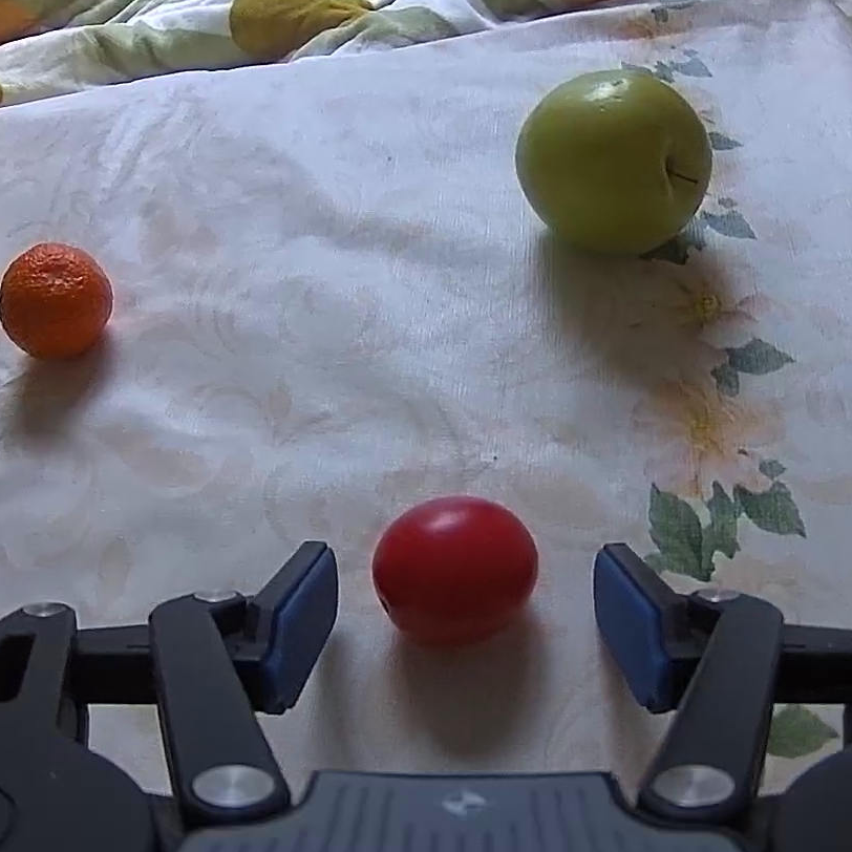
Between the cloth at (354, 328) and the red tomato at (459, 560), the one lying at greater depth is the cloth.
The true width of the red tomato at (459, 560) is 0.03 m.
